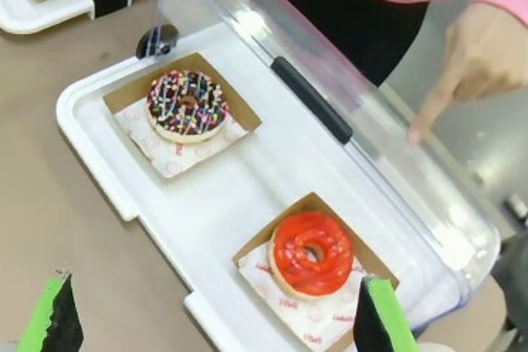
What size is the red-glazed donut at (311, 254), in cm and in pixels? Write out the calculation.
True size ≈ 9.0 cm
Edge pixels: (297, 215), (324, 296)
Size in pixels = √((324 - 297)² + (296 - 215)²) = 85 px
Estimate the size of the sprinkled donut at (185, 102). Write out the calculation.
True size ≈ 9.3 cm
Edge pixels: (148, 106), (227, 106)
Size in pixels = 227 - 148 = 79 px
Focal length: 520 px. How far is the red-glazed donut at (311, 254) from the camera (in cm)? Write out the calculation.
Distance from the camera = focal length × true size / size in pixels = 520 × 9.0 / 85 = 55.1 cm
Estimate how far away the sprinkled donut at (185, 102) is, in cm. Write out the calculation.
Distance from the camera = focal length × true size / size in pixels = 520 × 9.3 / 79 = 61.2 cm
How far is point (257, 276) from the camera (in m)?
0.522
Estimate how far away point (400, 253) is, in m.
0.574
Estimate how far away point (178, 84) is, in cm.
59.8
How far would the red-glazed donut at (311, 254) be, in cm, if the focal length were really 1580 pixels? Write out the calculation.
Distance from the camera = focal length × true size / size in pixels = 1580 × 9.0 / 85 = 167.3 cm
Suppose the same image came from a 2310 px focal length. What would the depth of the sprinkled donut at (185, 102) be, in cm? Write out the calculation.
Distance from the camera = focal length × true size / size in pixels = 2310 × 9.3 / 79 = 271.9 cm
